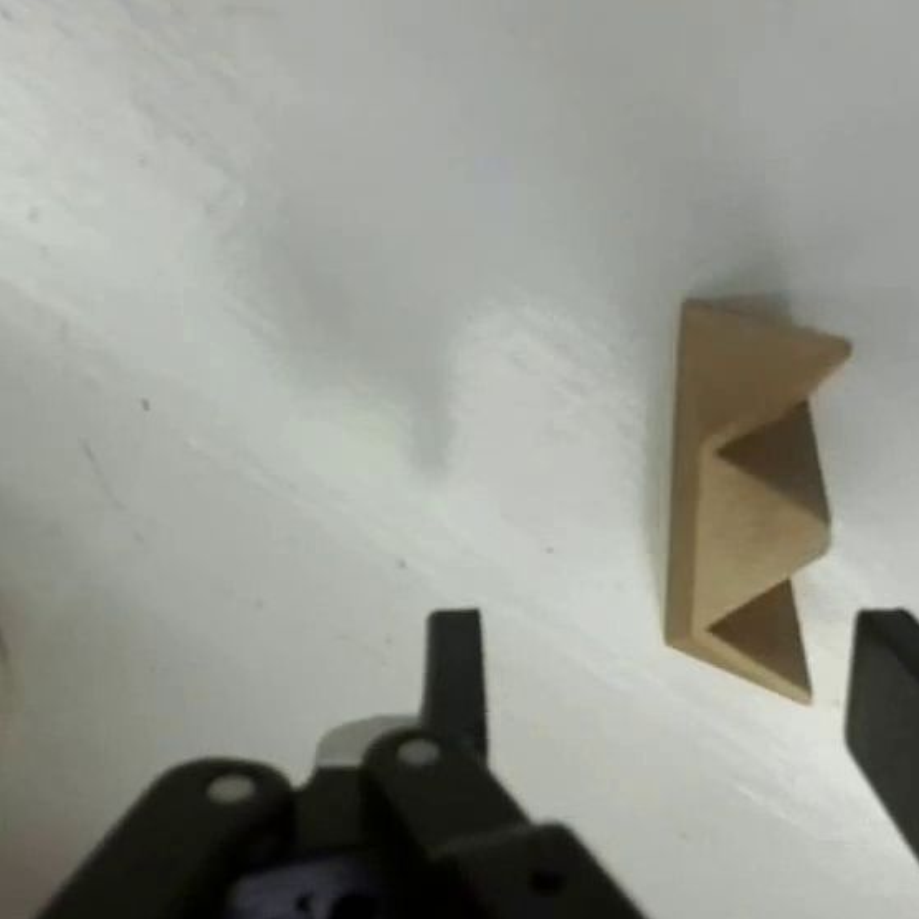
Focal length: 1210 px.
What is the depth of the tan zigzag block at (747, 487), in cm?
19.8
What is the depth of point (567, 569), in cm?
21.0
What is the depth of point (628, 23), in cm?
16.8
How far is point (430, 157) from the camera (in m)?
0.17
